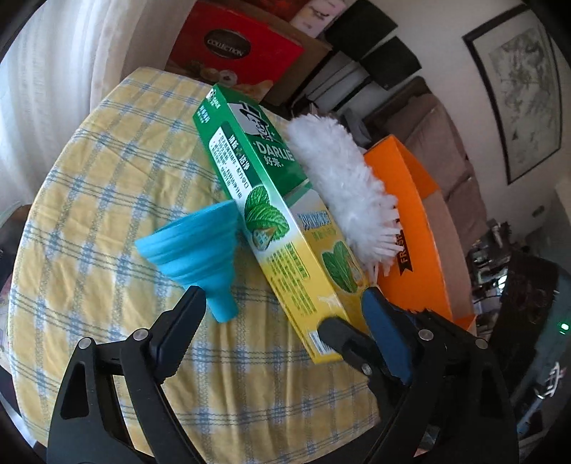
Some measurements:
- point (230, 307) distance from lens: 12.9 cm
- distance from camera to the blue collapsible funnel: 10.0 cm
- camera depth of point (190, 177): 16.3 cm
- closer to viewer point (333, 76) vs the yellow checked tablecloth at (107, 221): The yellow checked tablecloth at (107, 221)
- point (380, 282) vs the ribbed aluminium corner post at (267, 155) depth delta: No ribbed aluminium corner post in view
